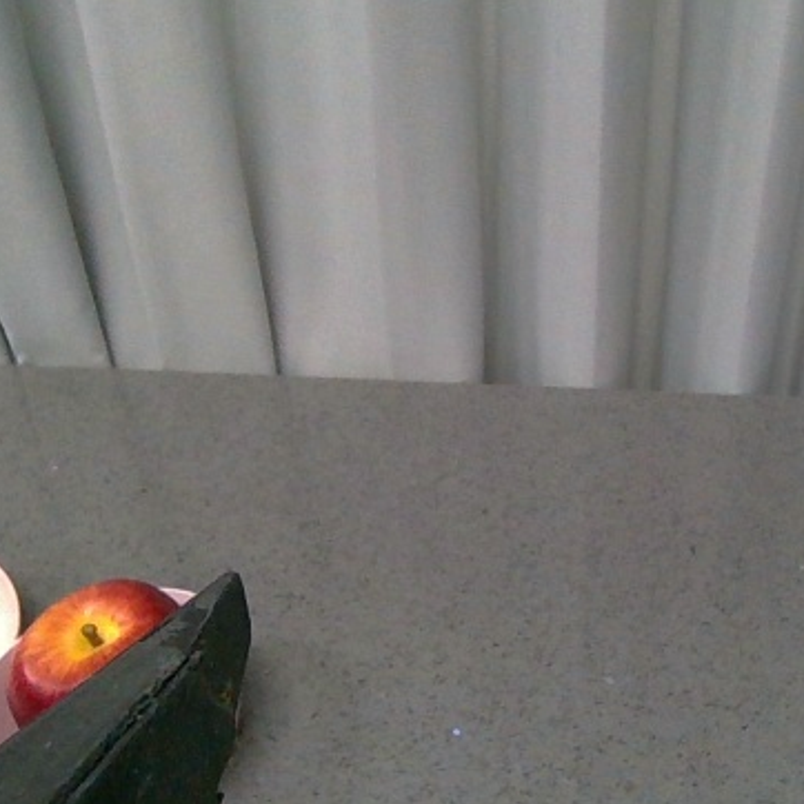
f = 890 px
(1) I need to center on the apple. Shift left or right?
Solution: left
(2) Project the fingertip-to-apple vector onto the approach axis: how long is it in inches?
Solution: 7.9
